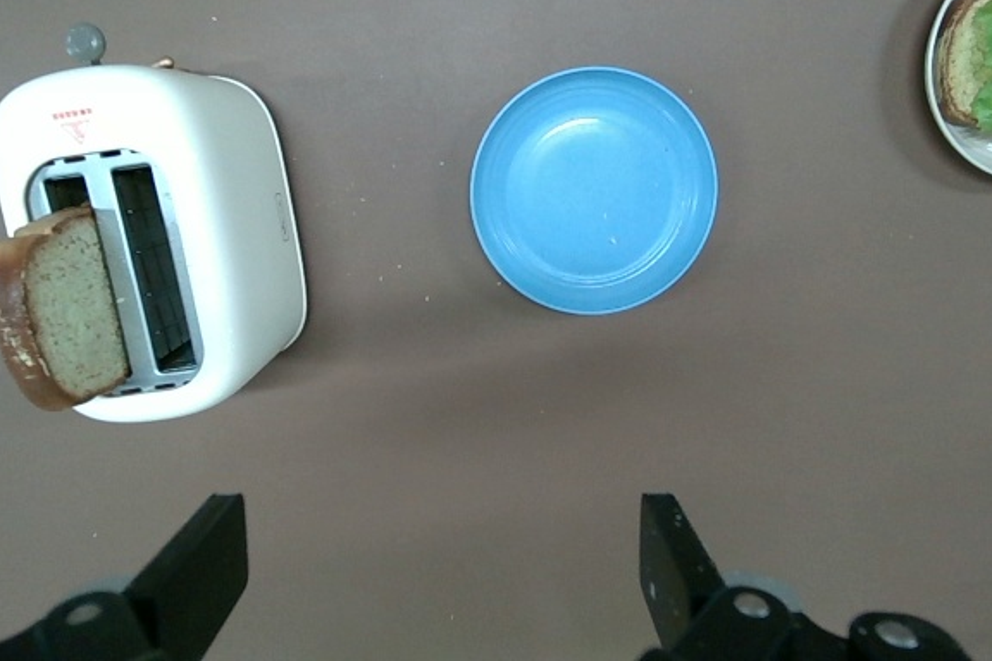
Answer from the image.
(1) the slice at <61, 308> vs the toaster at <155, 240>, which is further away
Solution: toaster
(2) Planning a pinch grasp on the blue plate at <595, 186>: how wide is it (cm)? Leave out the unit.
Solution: 20.1
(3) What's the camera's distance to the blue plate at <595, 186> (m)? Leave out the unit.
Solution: 0.551
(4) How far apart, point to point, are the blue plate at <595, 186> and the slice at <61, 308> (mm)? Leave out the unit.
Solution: 383
